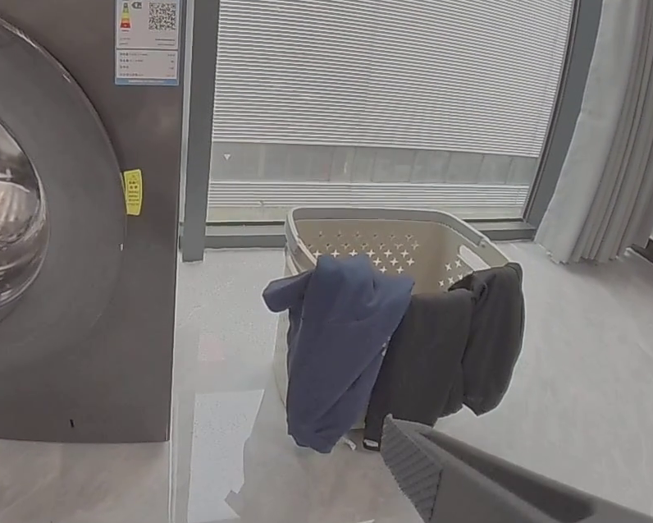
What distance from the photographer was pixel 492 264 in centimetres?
81.8

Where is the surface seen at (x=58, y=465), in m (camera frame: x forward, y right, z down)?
(0.583, -0.414, 0.358)

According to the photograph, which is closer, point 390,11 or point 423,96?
point 390,11

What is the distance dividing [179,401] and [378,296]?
17.73 inches

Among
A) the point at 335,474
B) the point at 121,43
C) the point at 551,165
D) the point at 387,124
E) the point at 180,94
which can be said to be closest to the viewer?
the point at 121,43

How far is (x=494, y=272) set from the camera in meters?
0.712

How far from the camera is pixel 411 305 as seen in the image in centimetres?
66.6

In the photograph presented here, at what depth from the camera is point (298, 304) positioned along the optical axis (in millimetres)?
639

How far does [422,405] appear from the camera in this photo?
29.44 inches

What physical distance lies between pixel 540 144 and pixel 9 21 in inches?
76.26

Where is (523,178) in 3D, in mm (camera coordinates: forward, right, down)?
(1838, 854, -329)

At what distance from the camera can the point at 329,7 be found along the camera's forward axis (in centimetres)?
116.2

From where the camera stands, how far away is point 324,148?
4.559 feet

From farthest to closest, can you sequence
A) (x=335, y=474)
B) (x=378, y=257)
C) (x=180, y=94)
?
(x=378, y=257), (x=335, y=474), (x=180, y=94)

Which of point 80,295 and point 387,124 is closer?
point 80,295

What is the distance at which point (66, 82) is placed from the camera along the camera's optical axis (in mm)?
314

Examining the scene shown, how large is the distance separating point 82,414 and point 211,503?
25.1 cm

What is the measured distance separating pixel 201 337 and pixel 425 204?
41.56 inches

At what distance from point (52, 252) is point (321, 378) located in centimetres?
40.7

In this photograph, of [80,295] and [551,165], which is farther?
[551,165]

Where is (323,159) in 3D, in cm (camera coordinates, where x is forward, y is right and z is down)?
(140.8, -0.2, -32.9)

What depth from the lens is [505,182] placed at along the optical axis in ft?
5.929

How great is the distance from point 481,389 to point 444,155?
1038 millimetres
